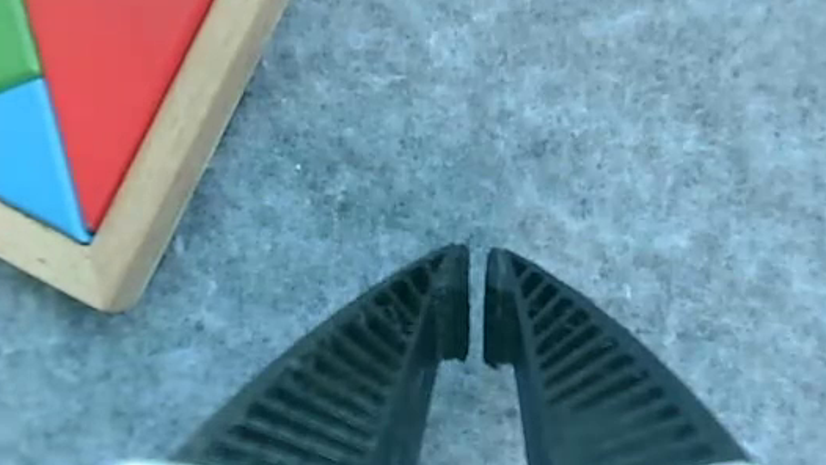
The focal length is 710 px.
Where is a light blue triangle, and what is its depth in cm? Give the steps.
Location: (32, 178)
Opposite edges: (4, 91), (43, 222)
Size in pixels = sqrt((43 - 4)^2 + (222 - 91)^2) = 137 px
Actual size ≈ 2.7 cm
Depth = focal length * actual size / size in pixels = 710 * 2.7 / 137 = 14.0 cm
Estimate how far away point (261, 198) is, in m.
0.14
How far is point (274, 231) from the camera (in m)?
0.14
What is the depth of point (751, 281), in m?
0.13
